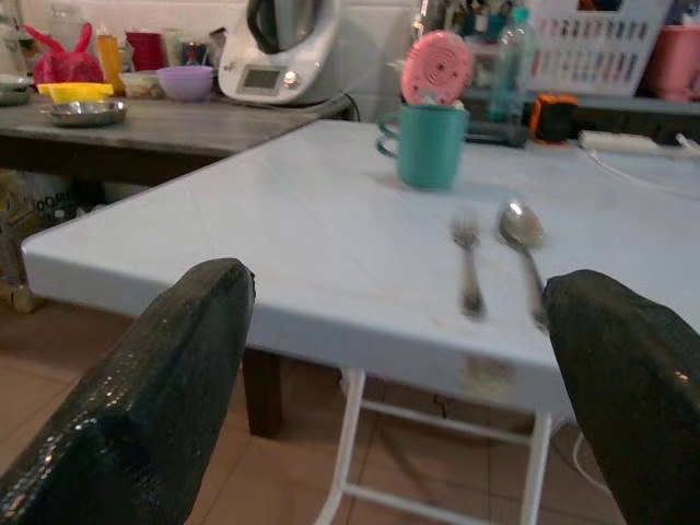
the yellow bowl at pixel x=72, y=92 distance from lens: 925 mm
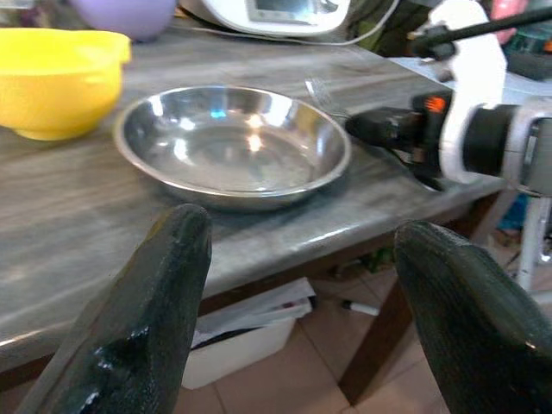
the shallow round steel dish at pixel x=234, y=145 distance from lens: 284 mm
